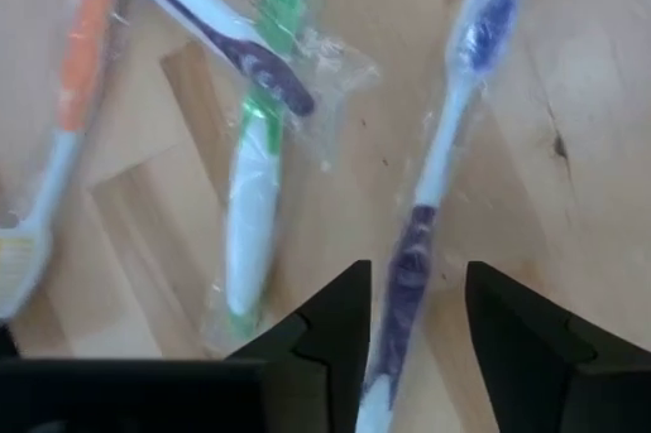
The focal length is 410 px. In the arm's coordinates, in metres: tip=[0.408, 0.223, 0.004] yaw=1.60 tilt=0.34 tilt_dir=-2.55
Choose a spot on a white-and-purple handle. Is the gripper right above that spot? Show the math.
White-and-purple handle: at (421, 219)
Spot straight below the gripper: (423, 268)
Gap right in the image ≈ -0.002 m
Gap up in the image ≈ 0.014 m
Image right, in the arm's axes = (cos(yaw), sin(yaw)) = (cos(1.60), sin(1.60)) = (-0.029, 1.000)
Image up, in the arm's axes = (-sin(yaw), cos(yaw)) = (-1.000, -0.029)
Move = gap right × image right + gap up × image up = -0.002 × (-0.029, 1.000) + 0.014 × (-1.000, -0.029) = (-0.014, -0.002) m
Target = tip + move = (0.408, 0.223) + (-0.014, -0.002) = (0.394, 0.221) m
Length of the move = √((-0.014)² + (-0.002)²) = 0.014 m
Lined up (within 0.02 m)? 0.014 < 0.02, so yes
